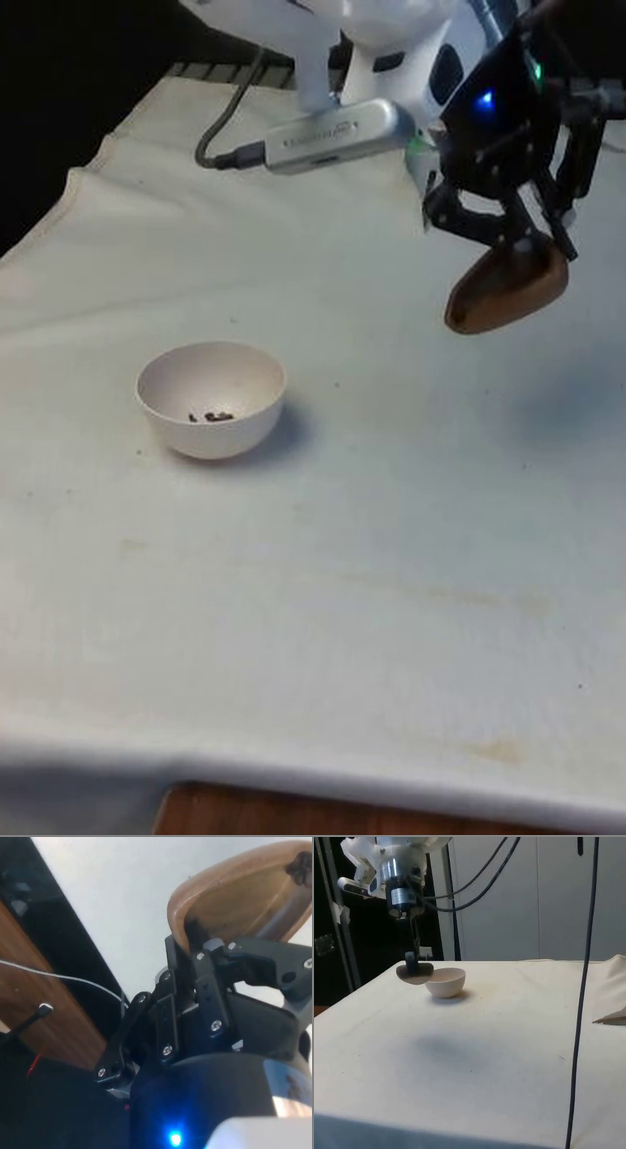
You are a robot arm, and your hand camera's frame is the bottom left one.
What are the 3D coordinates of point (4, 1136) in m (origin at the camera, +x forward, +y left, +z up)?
(1.274, 0.495, -0.468)

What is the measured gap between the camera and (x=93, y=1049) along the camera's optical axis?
1099mm

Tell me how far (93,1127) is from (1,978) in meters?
0.57

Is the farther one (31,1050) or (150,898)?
(31,1050)

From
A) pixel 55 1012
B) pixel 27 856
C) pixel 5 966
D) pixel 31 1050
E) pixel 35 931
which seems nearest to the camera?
pixel 27 856

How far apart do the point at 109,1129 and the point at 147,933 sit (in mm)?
861

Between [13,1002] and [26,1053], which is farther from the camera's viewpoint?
[26,1053]

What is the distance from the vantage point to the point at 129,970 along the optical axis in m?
0.62

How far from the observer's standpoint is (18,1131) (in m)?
1.27

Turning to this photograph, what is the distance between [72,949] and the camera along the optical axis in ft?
2.25

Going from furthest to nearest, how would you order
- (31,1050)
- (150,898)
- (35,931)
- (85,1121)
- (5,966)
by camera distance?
(31,1050), (85,1121), (5,966), (35,931), (150,898)

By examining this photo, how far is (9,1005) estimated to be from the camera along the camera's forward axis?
106.1 centimetres

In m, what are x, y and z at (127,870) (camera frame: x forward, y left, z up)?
(0.448, 0.032, 0.138)

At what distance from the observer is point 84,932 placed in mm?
586

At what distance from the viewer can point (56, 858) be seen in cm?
47.3

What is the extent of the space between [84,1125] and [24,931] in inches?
28.81

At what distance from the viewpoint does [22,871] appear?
56.4 cm

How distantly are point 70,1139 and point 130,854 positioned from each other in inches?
40.13

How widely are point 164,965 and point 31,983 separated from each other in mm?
427

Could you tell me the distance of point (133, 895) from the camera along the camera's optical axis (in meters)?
0.48

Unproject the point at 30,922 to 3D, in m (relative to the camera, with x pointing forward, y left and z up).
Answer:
(0.691, 0.220, 0.124)

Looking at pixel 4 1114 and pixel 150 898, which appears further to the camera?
pixel 4 1114

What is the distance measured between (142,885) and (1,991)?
0.67 metres
